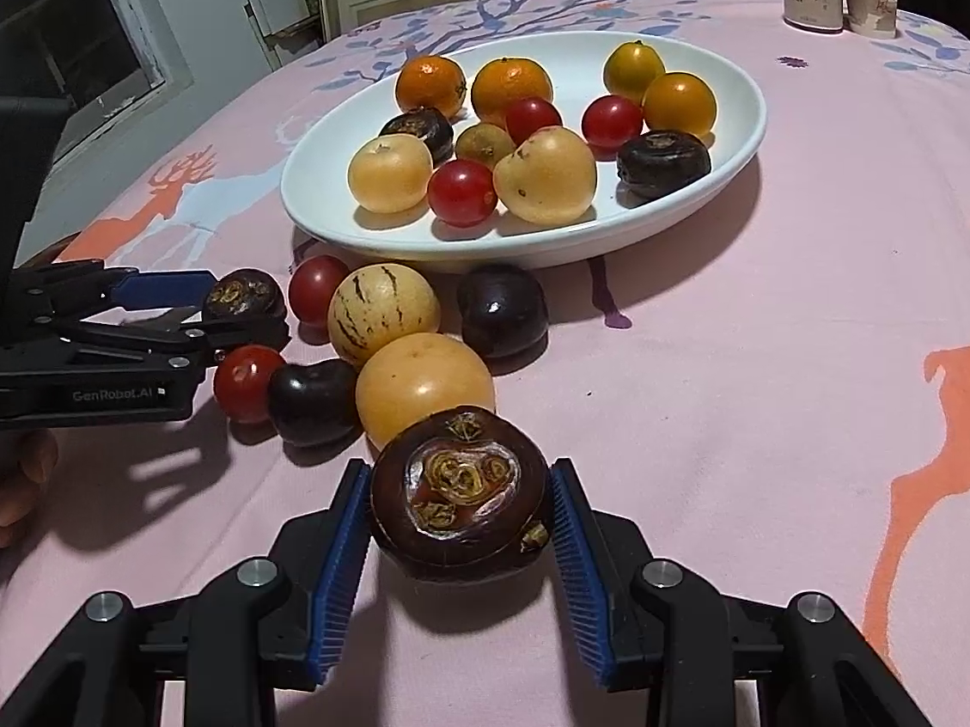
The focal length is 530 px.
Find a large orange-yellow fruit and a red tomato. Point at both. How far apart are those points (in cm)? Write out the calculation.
Large orange-yellow fruit: pixel (417, 376), depth ≈ 15.3 cm
Red tomato: pixel (460, 190), depth ≈ 21.4 cm
Difference in the image plane ≈ 7.4 cm
Depth difference = 21.4 - 15.3 = 6.1 cm
Straight-line distance = sqrt(difference in the image plane^2 + depth difference^2) = sqrt(7.4^2 + 6.1^2) = 9.6 cm
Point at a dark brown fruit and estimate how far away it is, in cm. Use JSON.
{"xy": [460, 497], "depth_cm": 11.1}
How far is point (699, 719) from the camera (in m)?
0.046
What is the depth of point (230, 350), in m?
0.189
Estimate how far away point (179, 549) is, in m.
0.156
